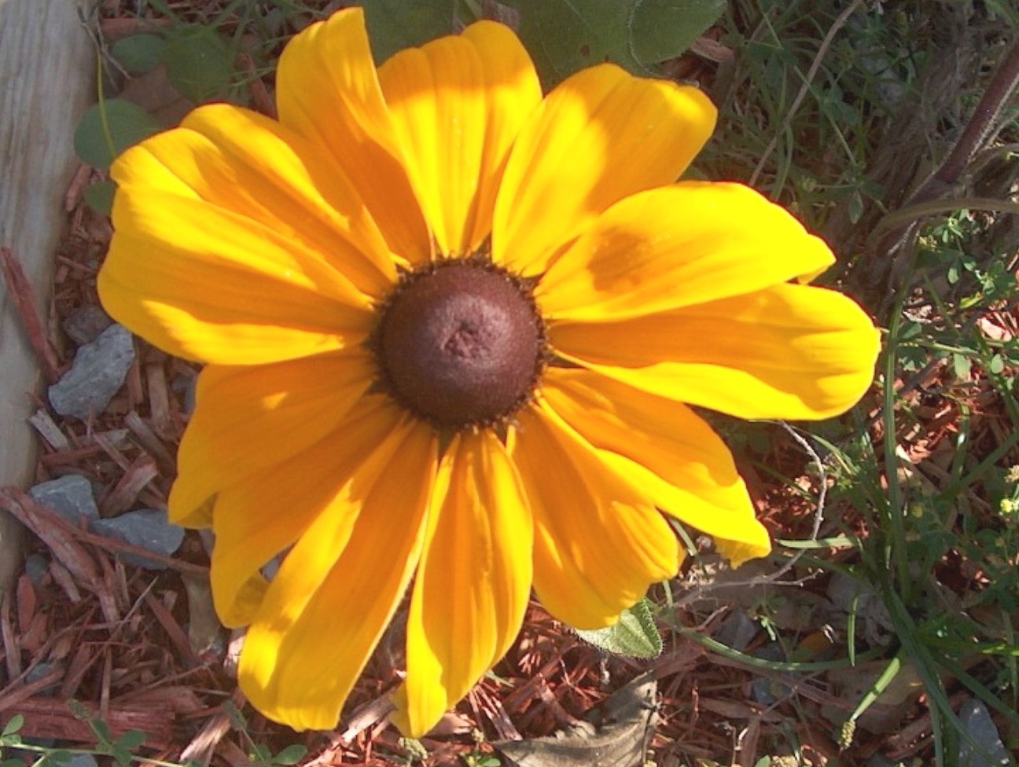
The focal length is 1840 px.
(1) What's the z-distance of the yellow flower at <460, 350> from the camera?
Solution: approximately 236 mm
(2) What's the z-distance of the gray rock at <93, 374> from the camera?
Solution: approximately 304 mm
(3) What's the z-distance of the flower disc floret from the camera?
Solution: approximately 236 mm
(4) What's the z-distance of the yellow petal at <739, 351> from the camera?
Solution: approximately 241 mm
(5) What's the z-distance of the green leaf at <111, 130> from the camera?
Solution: approximately 287 mm
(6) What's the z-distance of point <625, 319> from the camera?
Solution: approximately 242 mm
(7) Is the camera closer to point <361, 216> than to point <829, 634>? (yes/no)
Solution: yes
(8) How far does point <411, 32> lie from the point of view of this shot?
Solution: approximately 279 mm
